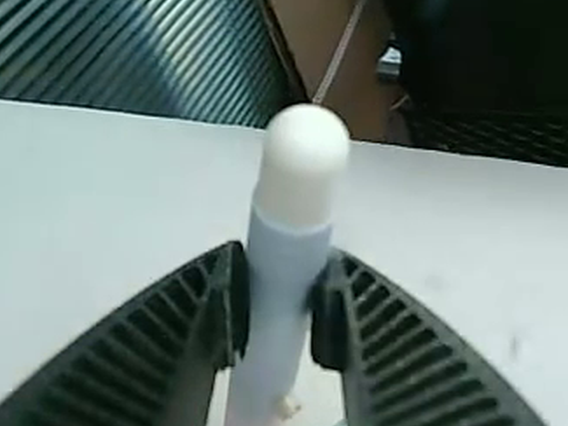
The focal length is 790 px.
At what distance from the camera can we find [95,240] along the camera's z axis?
596 millimetres

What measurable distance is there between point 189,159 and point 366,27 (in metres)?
0.907

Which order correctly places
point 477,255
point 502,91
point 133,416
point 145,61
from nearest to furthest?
point 133,416 → point 477,255 → point 502,91 → point 145,61

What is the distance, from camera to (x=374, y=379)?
4.03 inches

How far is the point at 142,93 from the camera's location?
1.103 metres

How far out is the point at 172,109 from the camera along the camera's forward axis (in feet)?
3.822

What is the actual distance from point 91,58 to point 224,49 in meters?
0.298

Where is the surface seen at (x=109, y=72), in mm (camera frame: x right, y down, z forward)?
(-232, -186, 1038)

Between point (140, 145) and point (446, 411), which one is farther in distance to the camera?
point (140, 145)

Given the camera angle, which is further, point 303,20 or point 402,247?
point 303,20

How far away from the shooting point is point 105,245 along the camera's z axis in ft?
1.933

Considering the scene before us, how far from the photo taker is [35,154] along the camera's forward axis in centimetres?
67.7

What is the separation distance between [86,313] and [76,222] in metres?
0.090

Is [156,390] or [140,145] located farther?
[140,145]

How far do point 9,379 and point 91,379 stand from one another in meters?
0.464

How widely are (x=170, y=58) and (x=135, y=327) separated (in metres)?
1.070

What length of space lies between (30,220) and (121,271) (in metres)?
0.105

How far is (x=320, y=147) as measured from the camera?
0.397 feet

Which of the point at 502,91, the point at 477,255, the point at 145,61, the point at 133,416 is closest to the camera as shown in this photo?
the point at 133,416

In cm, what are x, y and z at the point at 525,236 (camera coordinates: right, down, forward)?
(15.8, 1.5, 51.4)

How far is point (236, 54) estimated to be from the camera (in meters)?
1.290

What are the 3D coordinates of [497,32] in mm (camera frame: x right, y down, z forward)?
(182, -154, 655)

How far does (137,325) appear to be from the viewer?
0.113 metres
